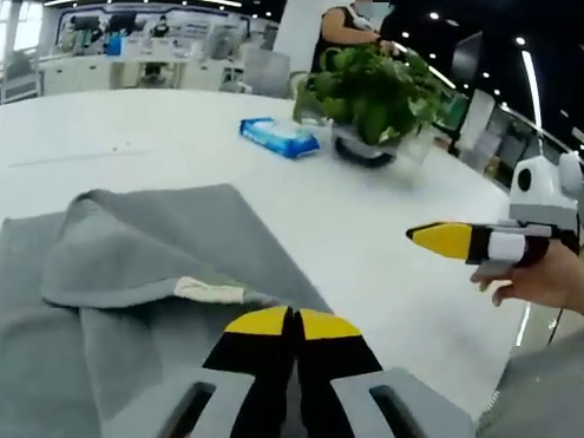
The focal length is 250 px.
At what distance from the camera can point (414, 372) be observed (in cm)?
18.5

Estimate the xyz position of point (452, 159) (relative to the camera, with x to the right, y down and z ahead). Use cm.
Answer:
(88.9, -31.2, 115.0)

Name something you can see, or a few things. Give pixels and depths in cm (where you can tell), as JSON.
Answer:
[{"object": "white label", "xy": [210, 288]}, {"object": "potted plant", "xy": [367, 95], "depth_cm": 46.7}, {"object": "white table", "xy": [137, 130], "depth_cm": 44.4}, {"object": "blue wipes packet", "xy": [274, 136], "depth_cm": 50.2}, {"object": "person", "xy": [349, 19], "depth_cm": 113.0}, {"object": "grey towel", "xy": [137, 255]}]

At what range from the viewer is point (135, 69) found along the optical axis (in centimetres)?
212.3

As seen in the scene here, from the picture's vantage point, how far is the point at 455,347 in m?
0.211

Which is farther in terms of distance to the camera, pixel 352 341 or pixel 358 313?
pixel 358 313

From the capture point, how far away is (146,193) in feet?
0.871

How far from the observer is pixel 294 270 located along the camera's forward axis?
251 mm

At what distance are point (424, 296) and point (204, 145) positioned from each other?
45.7cm

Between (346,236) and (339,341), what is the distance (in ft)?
0.860

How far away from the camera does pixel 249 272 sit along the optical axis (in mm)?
231

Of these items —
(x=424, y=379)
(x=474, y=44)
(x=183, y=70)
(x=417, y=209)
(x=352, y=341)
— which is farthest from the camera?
(x=183, y=70)

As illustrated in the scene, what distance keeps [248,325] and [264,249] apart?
6.62 inches

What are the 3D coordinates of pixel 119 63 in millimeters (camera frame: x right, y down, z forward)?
(-1870, -1649, 1823)

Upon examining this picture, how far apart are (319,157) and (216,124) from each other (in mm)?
272

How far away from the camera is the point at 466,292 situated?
0.964 ft

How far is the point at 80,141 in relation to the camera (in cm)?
35.1

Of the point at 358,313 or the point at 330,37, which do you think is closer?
the point at 358,313
